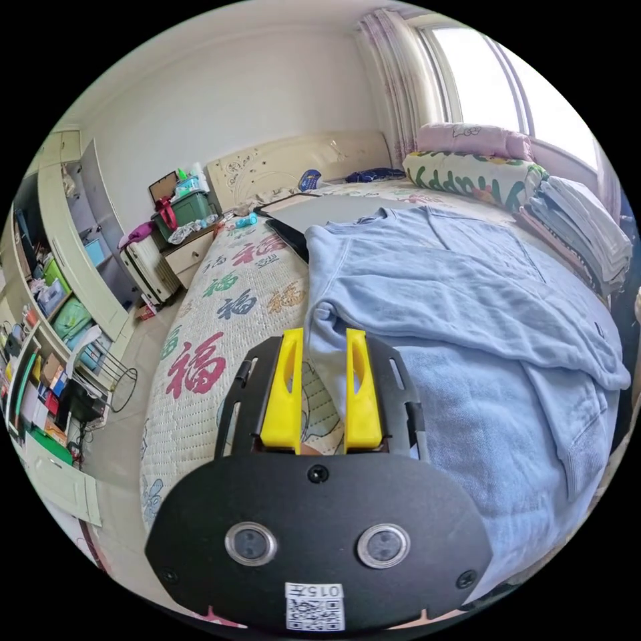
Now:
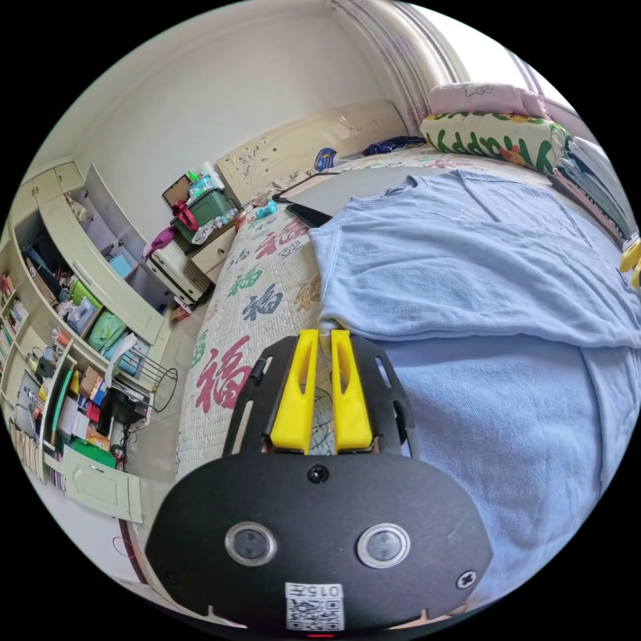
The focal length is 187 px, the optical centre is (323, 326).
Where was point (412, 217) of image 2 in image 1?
[377, 244]
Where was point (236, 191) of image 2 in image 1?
[220, 198]
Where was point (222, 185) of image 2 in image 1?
[208, 189]
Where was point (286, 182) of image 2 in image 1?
[269, 197]
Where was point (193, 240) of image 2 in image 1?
[170, 239]
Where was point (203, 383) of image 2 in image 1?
[174, 372]
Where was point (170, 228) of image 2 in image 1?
[149, 223]
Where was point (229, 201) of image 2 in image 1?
[211, 206]
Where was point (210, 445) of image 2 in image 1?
[180, 427]
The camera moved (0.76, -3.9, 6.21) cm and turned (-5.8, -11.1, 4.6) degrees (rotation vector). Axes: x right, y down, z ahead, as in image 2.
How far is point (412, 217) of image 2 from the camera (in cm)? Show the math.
Match in image 1: (377, 244)
Lens distortion: too large to triangulate
Depth ≈ 42.2 cm
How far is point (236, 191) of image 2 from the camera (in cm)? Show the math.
Match in image 1: (220, 198)
Lens distortion: too large to triangulate
Depth ≈ 238.0 cm
